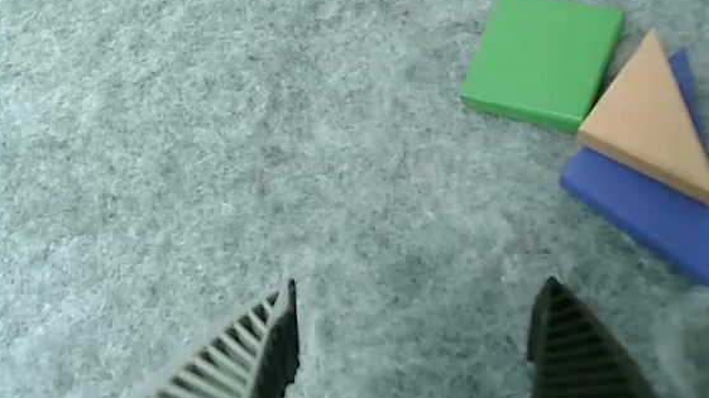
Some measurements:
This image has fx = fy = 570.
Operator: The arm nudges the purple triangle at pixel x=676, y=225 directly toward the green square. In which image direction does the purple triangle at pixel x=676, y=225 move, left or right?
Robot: left
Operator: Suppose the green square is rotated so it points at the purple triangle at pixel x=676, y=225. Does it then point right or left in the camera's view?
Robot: right
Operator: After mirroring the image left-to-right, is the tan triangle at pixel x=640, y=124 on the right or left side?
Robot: left
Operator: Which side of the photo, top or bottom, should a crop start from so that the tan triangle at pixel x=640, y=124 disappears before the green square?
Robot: bottom
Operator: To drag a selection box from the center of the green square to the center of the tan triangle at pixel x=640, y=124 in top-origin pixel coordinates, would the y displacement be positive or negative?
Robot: positive
